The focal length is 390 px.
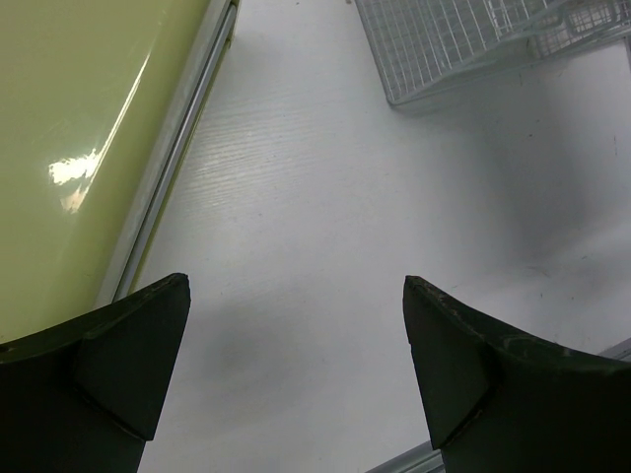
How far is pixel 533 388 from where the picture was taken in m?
0.06

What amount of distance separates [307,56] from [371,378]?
13.27 inches

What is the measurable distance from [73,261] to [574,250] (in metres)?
0.55

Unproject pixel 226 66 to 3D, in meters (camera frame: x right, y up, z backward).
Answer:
(-0.077, 0.163, -0.362)

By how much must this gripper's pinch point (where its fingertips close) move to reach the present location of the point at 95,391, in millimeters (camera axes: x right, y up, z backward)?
(-42, -17, 65)

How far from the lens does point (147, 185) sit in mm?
181

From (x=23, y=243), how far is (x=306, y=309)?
0.27m

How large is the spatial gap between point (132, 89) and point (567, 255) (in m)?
0.53

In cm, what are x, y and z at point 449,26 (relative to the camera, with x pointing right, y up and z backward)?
(11.2, 17.0, -30.4)

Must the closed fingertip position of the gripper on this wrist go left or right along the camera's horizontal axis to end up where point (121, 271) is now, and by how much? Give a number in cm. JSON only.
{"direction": "left", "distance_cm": 8.5}

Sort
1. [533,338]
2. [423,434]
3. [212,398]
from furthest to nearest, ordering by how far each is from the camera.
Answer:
[423,434] → [212,398] → [533,338]

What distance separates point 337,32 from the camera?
39.3cm

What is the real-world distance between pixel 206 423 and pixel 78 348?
0.32 meters

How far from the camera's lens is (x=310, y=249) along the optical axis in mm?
386

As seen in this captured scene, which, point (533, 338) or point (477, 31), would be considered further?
point (477, 31)

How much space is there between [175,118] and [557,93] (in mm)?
490

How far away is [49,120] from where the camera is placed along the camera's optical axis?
0.14 metres

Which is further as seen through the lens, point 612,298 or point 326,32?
point 612,298

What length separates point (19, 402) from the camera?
0.207ft

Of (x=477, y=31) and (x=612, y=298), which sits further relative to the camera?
(x=612, y=298)

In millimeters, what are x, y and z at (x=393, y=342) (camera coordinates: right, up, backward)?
(92, -109, -414)

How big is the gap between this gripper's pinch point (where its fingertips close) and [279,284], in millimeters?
231

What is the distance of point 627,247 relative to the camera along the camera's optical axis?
51.7 cm

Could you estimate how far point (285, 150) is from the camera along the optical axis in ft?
1.24

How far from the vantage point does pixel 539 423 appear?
0.06 meters

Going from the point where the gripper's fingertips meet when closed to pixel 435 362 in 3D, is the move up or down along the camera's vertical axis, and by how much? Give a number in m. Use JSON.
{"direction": "down", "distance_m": 0.018}

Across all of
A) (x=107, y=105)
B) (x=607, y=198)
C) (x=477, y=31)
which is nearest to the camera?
(x=107, y=105)
